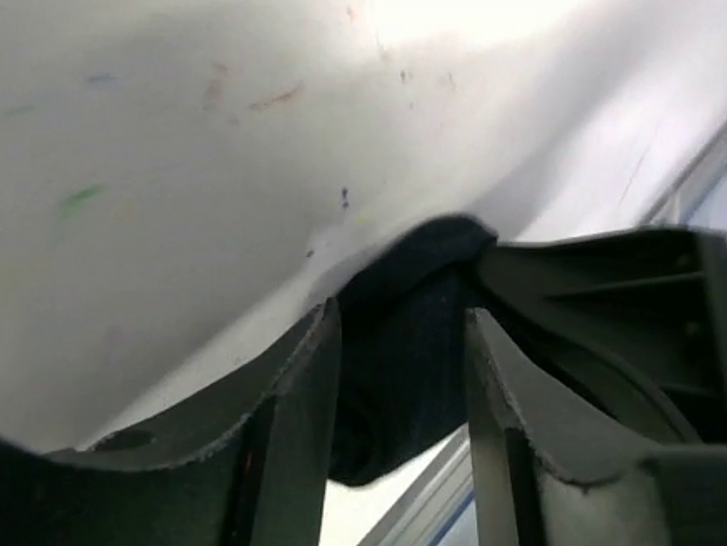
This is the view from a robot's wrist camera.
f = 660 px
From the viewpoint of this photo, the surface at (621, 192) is 14.1 inches away.
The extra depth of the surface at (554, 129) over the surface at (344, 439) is 2.8 inches.
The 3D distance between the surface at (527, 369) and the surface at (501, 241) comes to 6.1 inches.
